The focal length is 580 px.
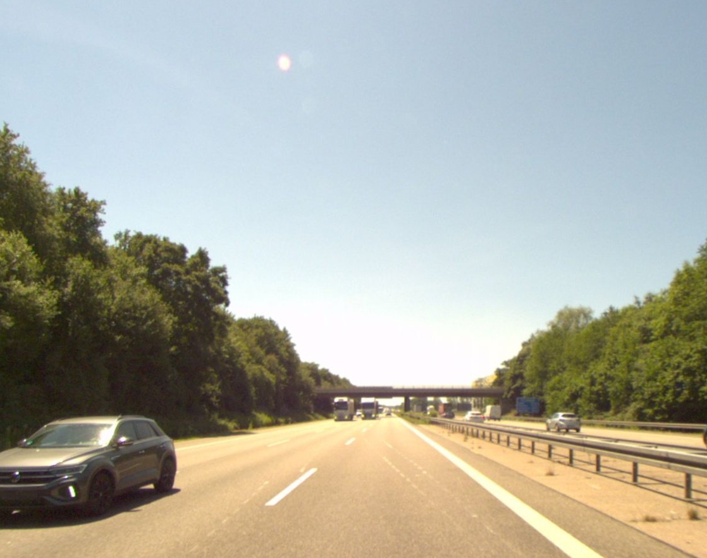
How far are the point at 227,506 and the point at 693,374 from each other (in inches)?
1994

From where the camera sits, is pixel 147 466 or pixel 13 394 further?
pixel 13 394

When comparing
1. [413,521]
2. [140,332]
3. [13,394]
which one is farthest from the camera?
[140,332]

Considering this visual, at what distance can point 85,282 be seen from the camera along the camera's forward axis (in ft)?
110

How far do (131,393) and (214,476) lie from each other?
84.1ft

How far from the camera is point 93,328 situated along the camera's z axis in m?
34.3

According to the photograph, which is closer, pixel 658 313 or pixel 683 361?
pixel 683 361

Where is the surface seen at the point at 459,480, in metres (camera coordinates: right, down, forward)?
(2.41, 4.50, 12.17)

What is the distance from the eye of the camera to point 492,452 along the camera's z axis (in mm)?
18991

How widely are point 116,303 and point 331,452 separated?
21034mm

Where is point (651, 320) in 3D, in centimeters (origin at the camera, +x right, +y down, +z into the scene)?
(3458, 485, 6535)

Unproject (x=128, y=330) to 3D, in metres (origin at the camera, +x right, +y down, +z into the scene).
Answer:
(-14.16, 3.53, 37.66)

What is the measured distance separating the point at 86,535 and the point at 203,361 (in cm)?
4480

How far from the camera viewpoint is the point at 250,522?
819 cm

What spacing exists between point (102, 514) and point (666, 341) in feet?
190

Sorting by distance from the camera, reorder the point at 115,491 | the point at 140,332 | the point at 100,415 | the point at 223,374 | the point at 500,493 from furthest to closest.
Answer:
the point at 223,374
the point at 140,332
the point at 100,415
the point at 500,493
the point at 115,491

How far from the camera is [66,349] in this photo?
32100 mm

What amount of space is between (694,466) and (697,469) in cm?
7

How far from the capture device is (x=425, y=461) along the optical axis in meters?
16.7

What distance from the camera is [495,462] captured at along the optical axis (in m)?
15.8

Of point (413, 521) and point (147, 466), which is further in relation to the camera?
point (147, 466)

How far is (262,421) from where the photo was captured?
65191 mm

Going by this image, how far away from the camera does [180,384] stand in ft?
151
